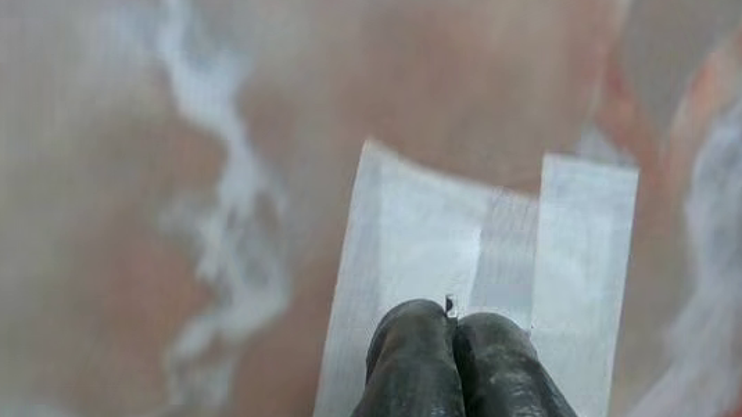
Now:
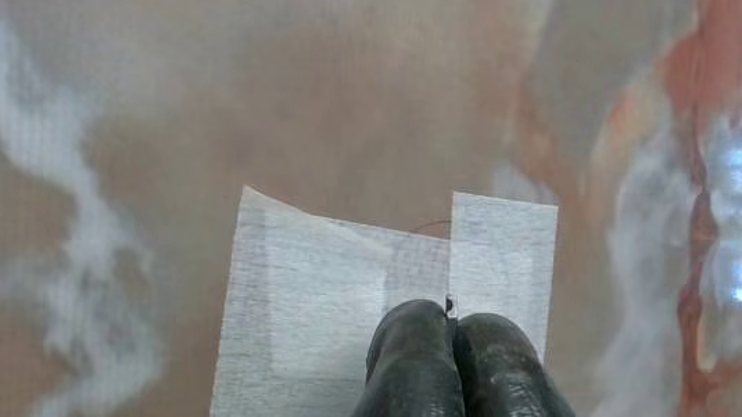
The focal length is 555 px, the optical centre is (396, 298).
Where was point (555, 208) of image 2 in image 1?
[636, 173]
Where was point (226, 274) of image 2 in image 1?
[346, 220]
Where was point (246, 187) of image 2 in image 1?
[366, 142]
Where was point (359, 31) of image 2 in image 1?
[468, 1]
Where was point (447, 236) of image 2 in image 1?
[537, 195]
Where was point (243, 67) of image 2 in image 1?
[368, 32]
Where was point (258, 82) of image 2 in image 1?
[380, 46]
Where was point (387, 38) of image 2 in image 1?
[491, 8]
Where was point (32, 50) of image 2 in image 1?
[200, 14]
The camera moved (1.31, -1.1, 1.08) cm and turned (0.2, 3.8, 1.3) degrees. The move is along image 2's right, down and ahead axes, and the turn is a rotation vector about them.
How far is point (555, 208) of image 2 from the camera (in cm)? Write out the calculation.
In image 1: (636, 173)
Lens distortion: small
Corrected for the turn = (636, 173) rotated by (-0.2, -3.8, -1.3) degrees = (591, 173)
Shift in x = 591 − 555 = 36 px
Pixels from centre = 591 − 396 = 195 px
Depth = (focal length × move right − pixels from centre × move ahead) / shift = (555 × 1.31 − 195 × 1.08) / 36 = (727.05 − 210.6) / 36 = 516.45 / 36 = 14.3 cm
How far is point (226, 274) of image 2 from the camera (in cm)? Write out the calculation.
In image 1: (346, 220)
Lens distortion: small
Corrected for the turn = (346, 220) rotated by (-0.2, -3.8, -1.3) degrees = (307, 223)
Shift in x = 307 − 226 = 81 px
Pixels from centre = 307 − 396 = -89 px
Depth = (focal length × move right − pixels from centre × move ahead) / shift = (555 × 1.31 − (-89) × 1.08) / 81 = (727.05 − (-96.12)) / 81 = 823.17 / 81 = 10.2 cm
